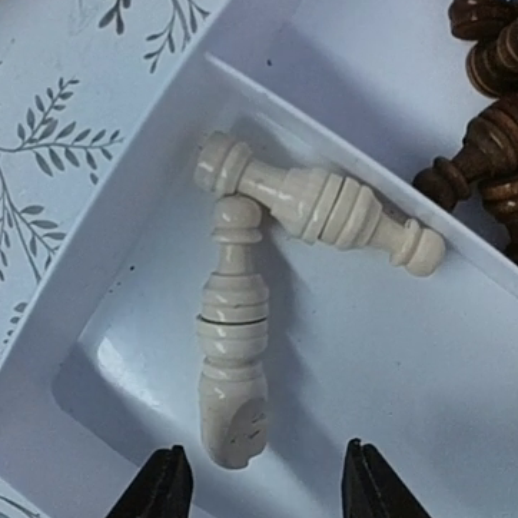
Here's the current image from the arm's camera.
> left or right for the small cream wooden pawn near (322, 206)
Right
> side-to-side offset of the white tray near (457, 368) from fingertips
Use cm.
Right: 5.0 cm
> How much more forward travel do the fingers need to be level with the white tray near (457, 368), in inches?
~0.9 in
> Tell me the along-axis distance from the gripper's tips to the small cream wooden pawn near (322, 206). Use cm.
~3.1 cm
